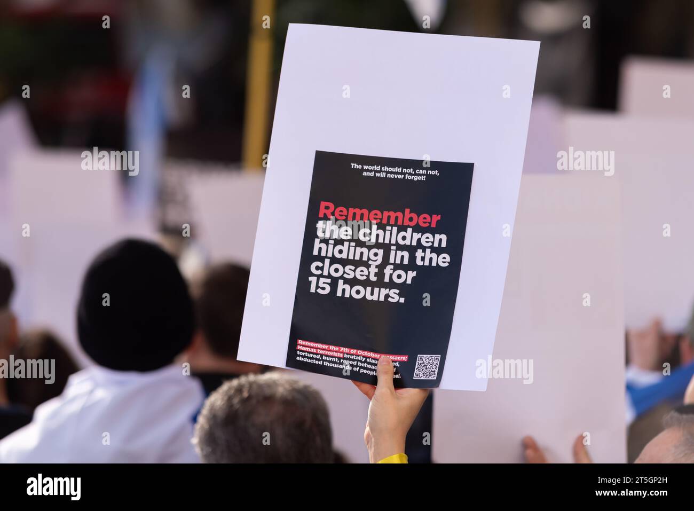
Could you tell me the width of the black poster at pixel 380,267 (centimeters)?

21 cm

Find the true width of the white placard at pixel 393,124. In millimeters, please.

347 mm

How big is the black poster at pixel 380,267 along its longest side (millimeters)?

299 mm

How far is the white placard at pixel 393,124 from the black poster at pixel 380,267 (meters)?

0.19 m

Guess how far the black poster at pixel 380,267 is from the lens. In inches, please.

64 in

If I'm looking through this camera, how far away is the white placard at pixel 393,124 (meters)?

1.66 m

